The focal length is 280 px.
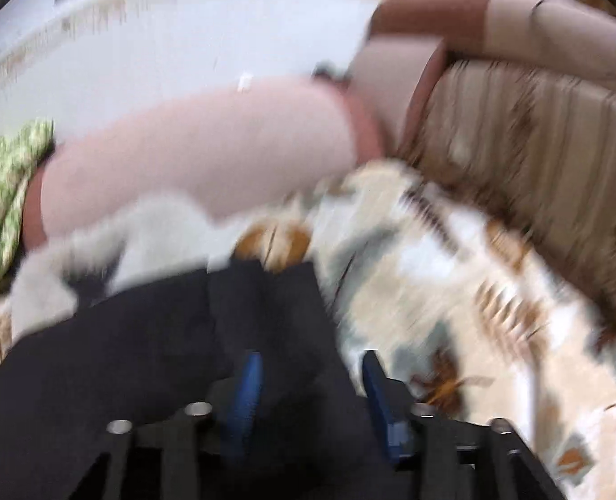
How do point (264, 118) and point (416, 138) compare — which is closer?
point (264, 118)

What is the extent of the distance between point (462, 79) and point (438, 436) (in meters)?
0.65

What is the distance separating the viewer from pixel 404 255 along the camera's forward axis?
0.35 m

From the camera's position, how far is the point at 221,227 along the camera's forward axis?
0.44 metres

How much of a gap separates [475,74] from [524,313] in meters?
0.48

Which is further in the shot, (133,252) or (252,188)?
(252,188)

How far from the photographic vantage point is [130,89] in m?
0.49

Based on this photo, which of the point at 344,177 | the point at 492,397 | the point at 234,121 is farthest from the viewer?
the point at 344,177

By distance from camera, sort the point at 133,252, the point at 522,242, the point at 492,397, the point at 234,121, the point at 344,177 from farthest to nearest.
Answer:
1. the point at 344,177
2. the point at 234,121
3. the point at 522,242
4. the point at 133,252
5. the point at 492,397

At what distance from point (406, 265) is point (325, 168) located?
274mm

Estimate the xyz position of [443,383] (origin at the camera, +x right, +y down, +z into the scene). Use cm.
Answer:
(12.3, 11.6, 20.5)

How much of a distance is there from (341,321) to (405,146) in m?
0.48

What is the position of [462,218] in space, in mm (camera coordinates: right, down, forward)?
(274, -63, 436)

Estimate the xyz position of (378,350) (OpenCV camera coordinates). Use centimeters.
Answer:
(6.9, 9.6, 24.8)

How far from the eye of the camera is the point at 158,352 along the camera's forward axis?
13.5cm

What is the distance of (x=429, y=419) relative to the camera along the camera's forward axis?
6.2 cm

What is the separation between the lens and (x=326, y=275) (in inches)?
13.03

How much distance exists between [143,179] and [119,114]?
1.063ft

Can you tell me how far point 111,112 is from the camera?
1.610 feet

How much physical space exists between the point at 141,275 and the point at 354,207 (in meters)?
0.34

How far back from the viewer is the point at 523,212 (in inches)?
15.04

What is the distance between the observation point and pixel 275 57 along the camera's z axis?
607 millimetres
